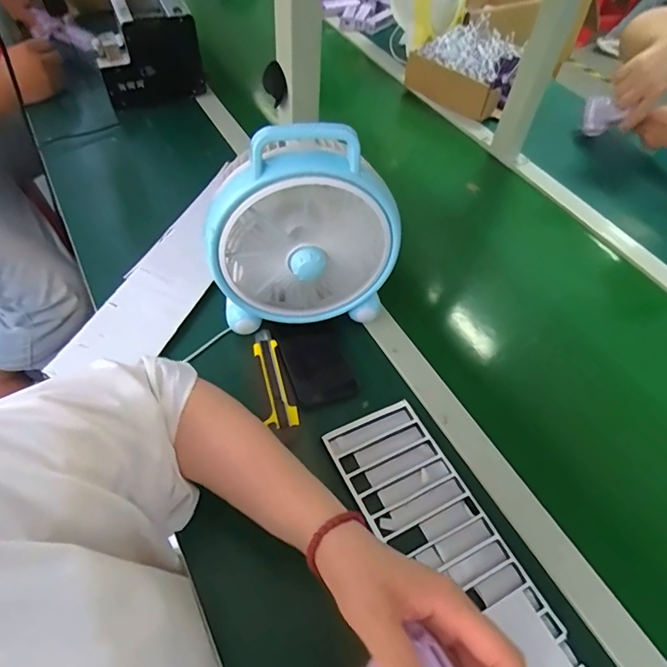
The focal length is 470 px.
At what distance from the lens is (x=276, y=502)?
367 mm

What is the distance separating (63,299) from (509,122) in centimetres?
94.6

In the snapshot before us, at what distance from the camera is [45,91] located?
100.0cm

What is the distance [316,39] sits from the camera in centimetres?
54.1

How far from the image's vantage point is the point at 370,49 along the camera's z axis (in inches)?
45.07

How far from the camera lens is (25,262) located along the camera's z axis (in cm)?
105.2

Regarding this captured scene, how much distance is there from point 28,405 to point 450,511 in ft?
1.26

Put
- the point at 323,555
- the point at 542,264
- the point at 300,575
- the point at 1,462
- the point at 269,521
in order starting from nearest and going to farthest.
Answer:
the point at 1,462 → the point at 323,555 → the point at 269,521 → the point at 300,575 → the point at 542,264

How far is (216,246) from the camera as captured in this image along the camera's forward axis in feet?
1.57

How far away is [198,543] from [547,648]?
1.269ft

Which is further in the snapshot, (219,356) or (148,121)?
(148,121)

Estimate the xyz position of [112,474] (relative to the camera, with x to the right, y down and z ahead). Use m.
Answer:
(-0.155, 0.099, 0.329)

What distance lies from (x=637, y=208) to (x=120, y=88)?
1.08 meters

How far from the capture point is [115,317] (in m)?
0.59

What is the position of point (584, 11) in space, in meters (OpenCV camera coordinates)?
(0.763, -0.981, 1.427)

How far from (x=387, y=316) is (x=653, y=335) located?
873 mm

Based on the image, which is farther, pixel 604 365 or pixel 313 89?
pixel 604 365

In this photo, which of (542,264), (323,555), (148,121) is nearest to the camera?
(323,555)

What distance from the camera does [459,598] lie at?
0.28m

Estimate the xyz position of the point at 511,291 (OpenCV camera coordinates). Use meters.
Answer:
(0.441, -0.104, 1.164)

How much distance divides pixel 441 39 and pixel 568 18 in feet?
1.22

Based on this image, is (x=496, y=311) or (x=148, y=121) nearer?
(x=148, y=121)

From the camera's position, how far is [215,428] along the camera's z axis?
393mm
